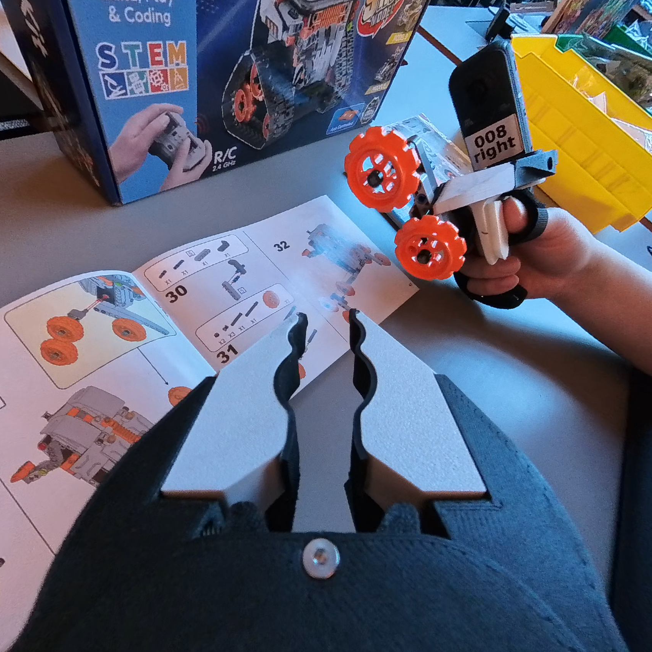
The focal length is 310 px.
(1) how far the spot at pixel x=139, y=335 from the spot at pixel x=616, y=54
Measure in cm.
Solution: 89.0 cm
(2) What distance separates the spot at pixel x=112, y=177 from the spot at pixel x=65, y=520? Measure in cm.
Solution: 18.8 cm
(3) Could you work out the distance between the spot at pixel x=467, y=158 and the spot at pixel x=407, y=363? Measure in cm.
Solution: 45.5 cm
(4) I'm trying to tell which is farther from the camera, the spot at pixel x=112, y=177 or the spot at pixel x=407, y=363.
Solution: the spot at pixel x=112, y=177
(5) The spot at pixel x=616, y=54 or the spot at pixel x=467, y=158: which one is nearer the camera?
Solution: the spot at pixel x=467, y=158
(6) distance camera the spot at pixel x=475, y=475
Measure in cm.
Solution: 6.4 cm
